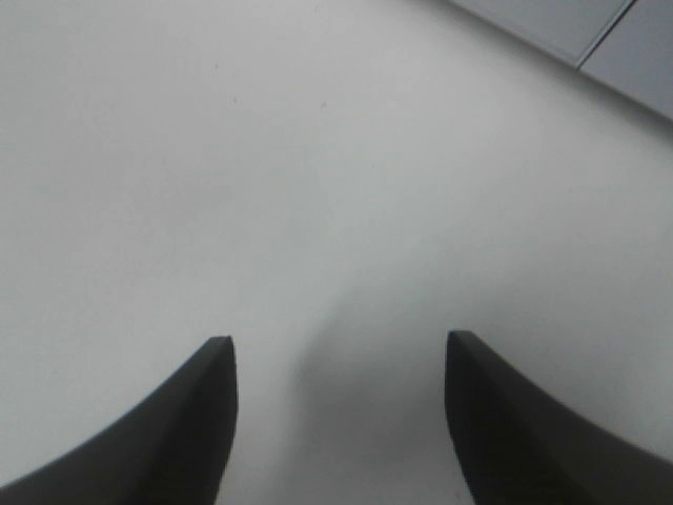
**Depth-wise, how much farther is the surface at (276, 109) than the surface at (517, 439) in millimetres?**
109mm

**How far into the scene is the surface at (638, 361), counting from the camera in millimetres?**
175mm

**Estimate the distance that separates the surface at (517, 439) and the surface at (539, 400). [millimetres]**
9mm

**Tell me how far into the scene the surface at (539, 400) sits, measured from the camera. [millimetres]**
89mm

